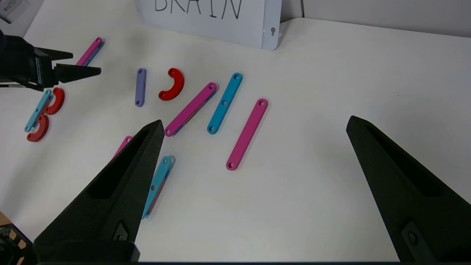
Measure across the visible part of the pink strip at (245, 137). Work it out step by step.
Actual size: about 13.1 cm
Opposite edges: (229, 170), (264, 99)
Apparent size = sqrt((264 - 229)^2 + (170 - 99)^2) = 79 px
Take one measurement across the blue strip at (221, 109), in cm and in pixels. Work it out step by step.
Actual size: about 12.0 cm
Opposite edges: (210, 133), (239, 73)
Apparent size = sqrt((239 - 210)^2 + (133 - 73)^2) = 67 px
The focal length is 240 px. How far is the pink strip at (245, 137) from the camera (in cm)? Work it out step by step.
Distance = focal length * actual size / apparent size = 240 * 13.1 / 79 = 39.8 cm
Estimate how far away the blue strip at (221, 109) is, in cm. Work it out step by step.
Distance = focal length * actual size / apparent size = 240 * 12.0 / 67 = 43.0 cm
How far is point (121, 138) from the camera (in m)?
0.49
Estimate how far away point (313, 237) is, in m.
0.33
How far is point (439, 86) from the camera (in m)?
0.32
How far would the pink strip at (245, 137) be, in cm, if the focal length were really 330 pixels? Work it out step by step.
Distance = focal length * actual size / apparent size = 330 * 13.1 / 79 = 54.7 cm
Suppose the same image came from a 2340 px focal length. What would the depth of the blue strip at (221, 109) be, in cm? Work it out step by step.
Distance = focal length * actual size / apparent size = 2340 * 12.0 / 67 = 419.1 cm
